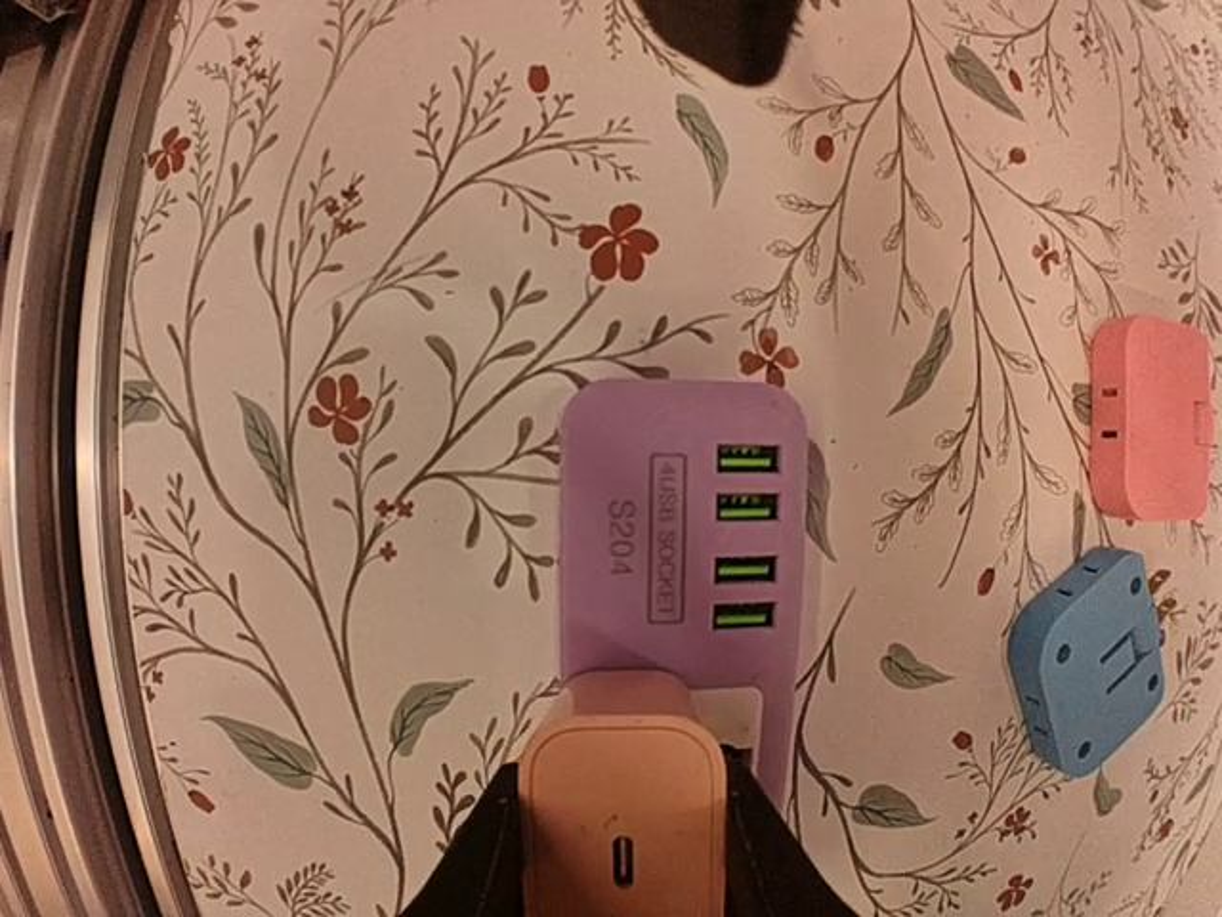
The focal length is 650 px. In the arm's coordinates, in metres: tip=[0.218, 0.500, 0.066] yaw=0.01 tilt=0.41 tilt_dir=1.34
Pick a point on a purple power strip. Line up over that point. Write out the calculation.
Purple power strip: at (673, 518)
Going straight down, the gripper lands at: (621, 790)
Offset right in the picture ~ 0.014 m
Offset up in the picture ~ 0.039 m
Picture right, in the arm's axes = (cos(yaw), sin(yaw)) = (cos(0.01), sin(0.01)) = (1.000, 0.010)
Picture up, in the arm's axes = (-sin(yaw), cos(yaw)) = (-0.010, 1.000)
Move = offset right * picture right + offset up * picture up = 0.014 * (1.000, 0.010) + 0.039 * (-0.010, 1.000) = (0.014, 0.039) m
Target = tip + move = (0.218, 0.500) + (0.014, 0.039) = (0.232, 0.539) m
Distance to move = sqrt(0.014**2 + 0.039**2) = 0.041 m
Lined up before the move (within 0.02 m)? 0.041 >= 0.02, so no
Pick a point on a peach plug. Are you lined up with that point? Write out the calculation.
Peach plug: at (629, 755)
Going straight down, the gripper lands at: (621, 790)
Offset right in the picture ~ 0.000 m
Offset up in the picture ~ 0.014 m
Picture right, in the arm's axes = (cos(yaw), sin(yaw)) = (cos(0.01), sin(0.01)) = (1.000, 0.010)
Picture up, in the arm's axes = (-sin(yaw), cos(yaw)) = (-0.010, 1.000)
Move = offset right * picture right + offset up * picture up = 0.000 * (1.000, 0.010) + 0.014 * (-0.010, 1.000) = (0.000, 0.014) m
Target = tip + move = (0.218, 0.500) + (0.000, 0.014) = (0.218, 0.514) m
Distance to move = sqrt(0.000**2 + 0.014**2) = 0.014 m
Lined up (within 0.02 m)? 0.014 < 0.02, so yes
